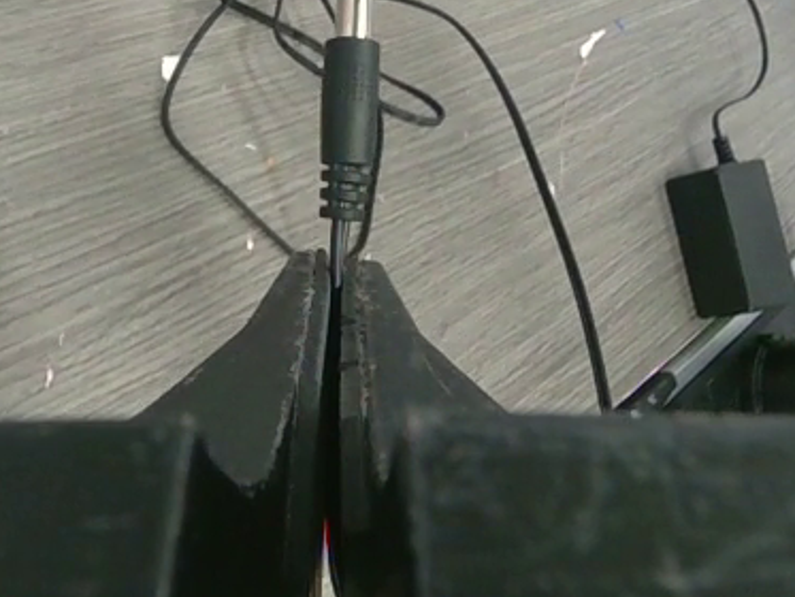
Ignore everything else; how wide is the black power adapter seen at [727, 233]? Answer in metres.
0.051

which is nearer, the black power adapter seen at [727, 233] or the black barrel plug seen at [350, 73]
black barrel plug

